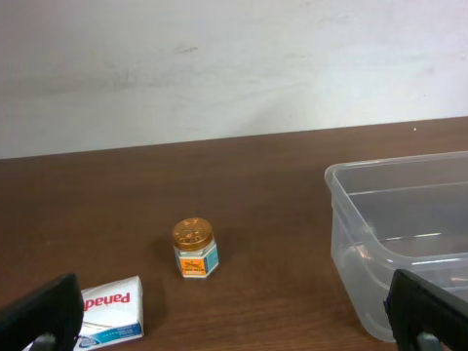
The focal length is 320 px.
Approach-axis distance from fingertips to the jar, please. In mm, please. Answer in JSON.
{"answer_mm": 174}
Approach-axis distance from fingertips to the container seen at (x=437, y=214), please. In mm, please. Answer in JSON.
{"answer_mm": 204}
Side of the jar with respect to the end effector: left or right? Answer in JSON.
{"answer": "left"}
